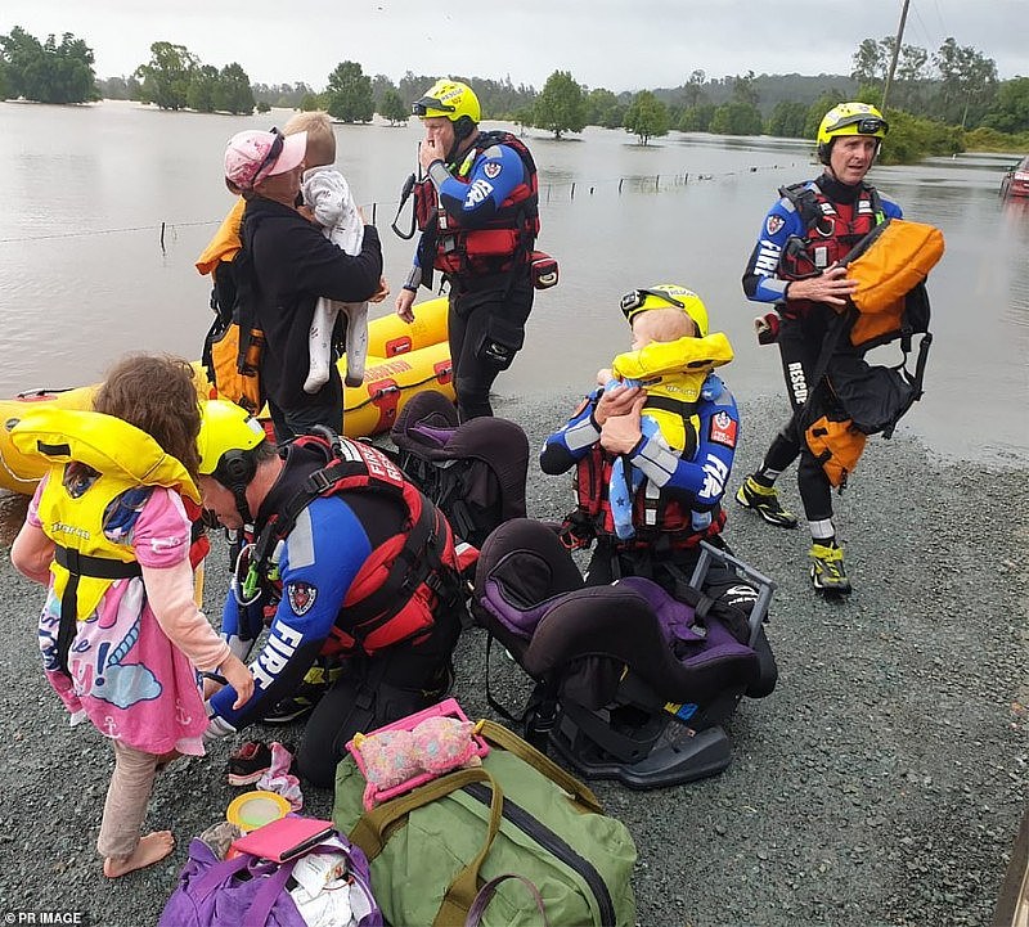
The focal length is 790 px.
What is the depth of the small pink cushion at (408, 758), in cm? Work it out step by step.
Edges: (360, 768), (474, 733)
Actual size across the line of sight ≈ 32.3 cm
Apparent size = √((474 - 360)² + (768 - 733)²) = 119 px
Distance from the camera = focal length × actual size / apparent size = 790 × 32.3 / 119 = 214.4 cm
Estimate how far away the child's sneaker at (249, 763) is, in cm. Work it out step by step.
Edges: (227, 782), (269, 745)
Actual size across the line of sight ≈ 18.8 cm
Apparent size = √((269 - 227)² + (782 - 745)²) = 56 px
Distance from the camera = focal length × actual size / apparent size = 790 × 18.8 / 56 = 265.2 cm
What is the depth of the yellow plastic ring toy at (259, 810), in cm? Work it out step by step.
Edges: (227, 822), (284, 797)
Actual size across the line of sight ≈ 18.3 cm
Apparent size = √((284 - 227)² + (822 - 797)²) = 62 px
Distance from the camera = focal length × actual size / apparent size = 790 × 18.3 / 62 = 233.2 cm
